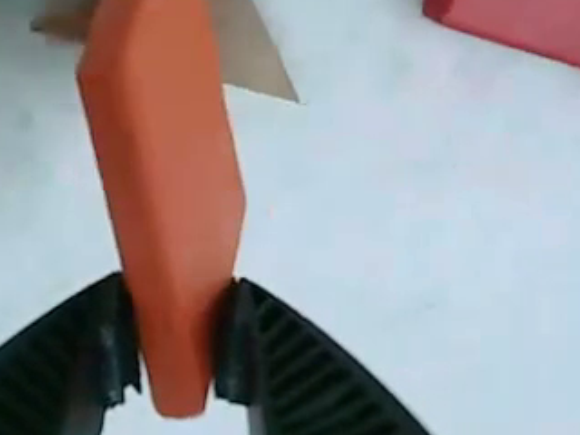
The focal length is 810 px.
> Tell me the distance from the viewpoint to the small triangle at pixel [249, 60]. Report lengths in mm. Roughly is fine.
It's about 161 mm away.
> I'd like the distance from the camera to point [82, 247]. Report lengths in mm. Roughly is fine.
Depth: 171 mm.
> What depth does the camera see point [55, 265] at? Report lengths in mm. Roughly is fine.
The camera is 171 mm from point [55, 265].
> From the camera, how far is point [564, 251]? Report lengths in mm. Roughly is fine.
200 mm from the camera.
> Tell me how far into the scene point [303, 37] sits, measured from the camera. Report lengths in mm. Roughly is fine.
That's 166 mm.
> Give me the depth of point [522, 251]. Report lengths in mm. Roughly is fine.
About 197 mm.
